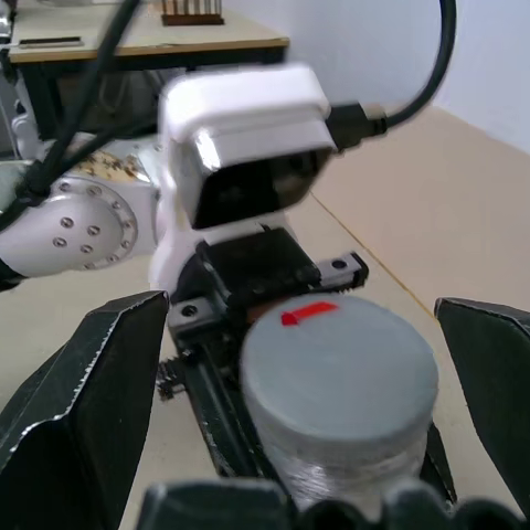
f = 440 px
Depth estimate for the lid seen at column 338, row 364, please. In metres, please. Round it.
It's roughly 0.10 m from the lens.
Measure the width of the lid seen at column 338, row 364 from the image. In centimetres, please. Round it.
Around 4 cm across.
